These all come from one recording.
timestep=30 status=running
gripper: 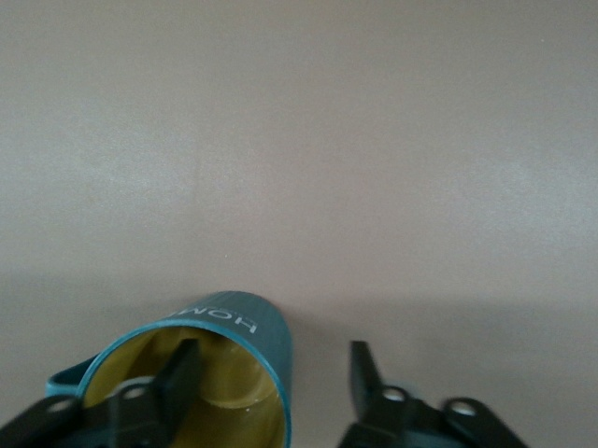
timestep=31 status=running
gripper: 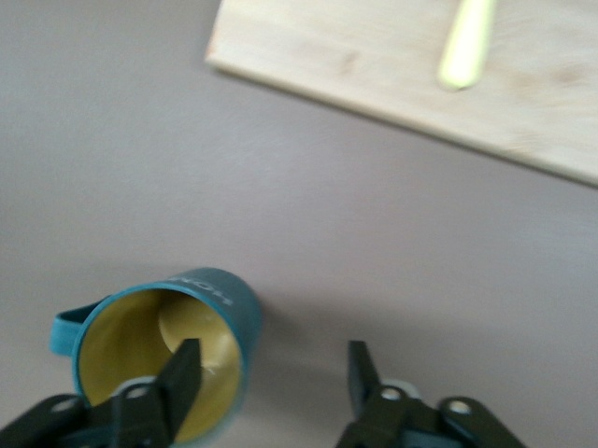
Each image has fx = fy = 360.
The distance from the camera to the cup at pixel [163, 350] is 25.9 cm.
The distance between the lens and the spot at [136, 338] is 23.8 cm.
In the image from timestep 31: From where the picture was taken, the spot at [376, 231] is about 27.2 cm away.
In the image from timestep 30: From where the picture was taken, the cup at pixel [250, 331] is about 16.2 cm away.
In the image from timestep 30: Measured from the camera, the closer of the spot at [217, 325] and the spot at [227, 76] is the spot at [217, 325].
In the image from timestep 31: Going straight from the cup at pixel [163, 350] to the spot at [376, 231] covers 17.7 cm.
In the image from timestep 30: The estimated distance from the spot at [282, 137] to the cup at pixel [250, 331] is 12.5 cm.
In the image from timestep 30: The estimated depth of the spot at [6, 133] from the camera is 23.6 cm.
